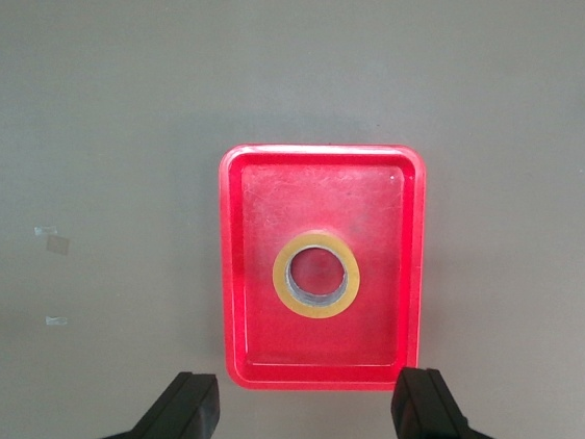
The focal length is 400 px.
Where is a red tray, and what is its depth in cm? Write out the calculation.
Position in the image: (322, 221)
Opposite edges: (322, 146), (322, 389)
Apparent span = 389 - 146 = 243 px
Physical span ~ 32.9 cm
Distance from the camera = focal length * physical span / apparent span = 400 * 32.9 / 243 = 54.2 cm
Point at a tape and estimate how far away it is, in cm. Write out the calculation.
Position in the image: (312, 306)
Opposite edges: (273, 274), (359, 274)
Apparent span = 359 - 273 = 86 px
Physical span ~ 10.9 cm
Distance from the camera = focal length * physical span / apparent span = 400 * 10.9 / 86 = 50.7 cm
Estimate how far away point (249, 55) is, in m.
0.517
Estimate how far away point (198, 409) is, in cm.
15.1
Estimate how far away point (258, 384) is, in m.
0.557
